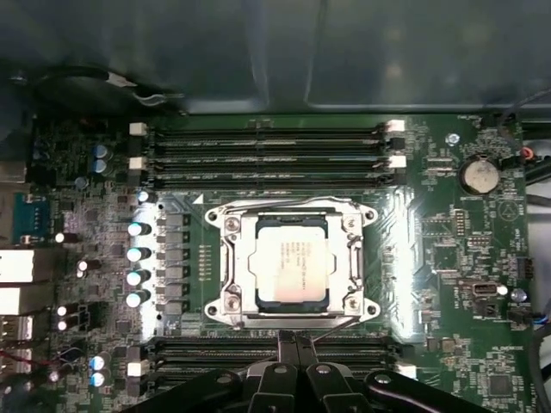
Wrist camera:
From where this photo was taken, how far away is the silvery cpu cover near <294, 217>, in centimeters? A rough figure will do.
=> I'd estimate 20 cm.
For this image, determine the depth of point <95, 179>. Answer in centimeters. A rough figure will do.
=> Point <95, 179> sits about 21 cm away.
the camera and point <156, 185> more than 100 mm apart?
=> Yes.
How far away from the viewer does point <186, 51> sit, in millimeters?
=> Maybe 145 mm.
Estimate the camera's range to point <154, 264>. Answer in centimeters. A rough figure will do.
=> The camera is 21 cm from point <154, 264>.
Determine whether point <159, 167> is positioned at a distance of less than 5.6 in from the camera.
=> No.
